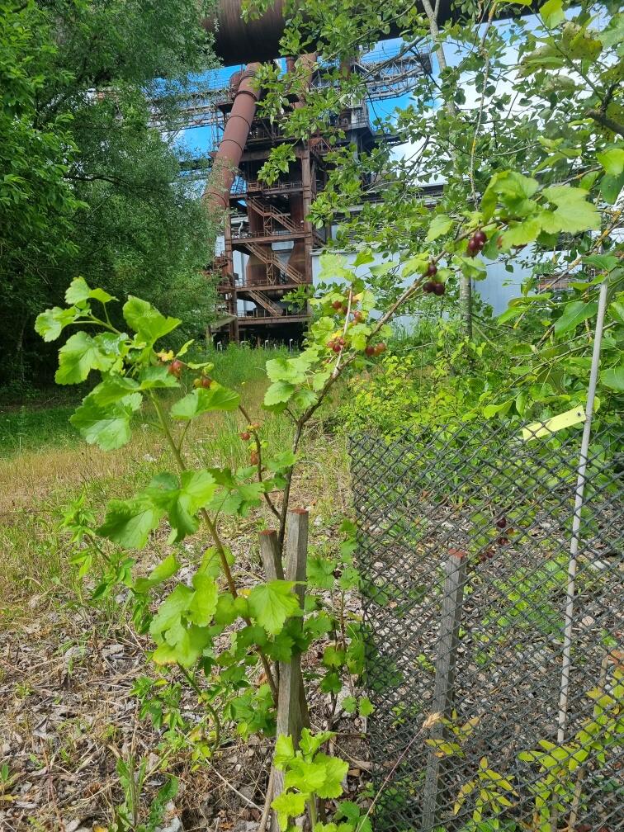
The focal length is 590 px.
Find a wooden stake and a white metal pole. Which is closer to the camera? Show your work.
Wooden stake: at (271, 555), depth ≈ 128.6 cm
White metal pole: at (577, 525), depth ≈ 111.6 cm
Comparison: 111.6 < 128.6
Answer: white metal pole
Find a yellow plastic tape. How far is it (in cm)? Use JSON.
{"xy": [554, 423], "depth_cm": 110.6}
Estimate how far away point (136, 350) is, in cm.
110.0
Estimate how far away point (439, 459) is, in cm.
125.7
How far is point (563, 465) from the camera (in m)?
1.105
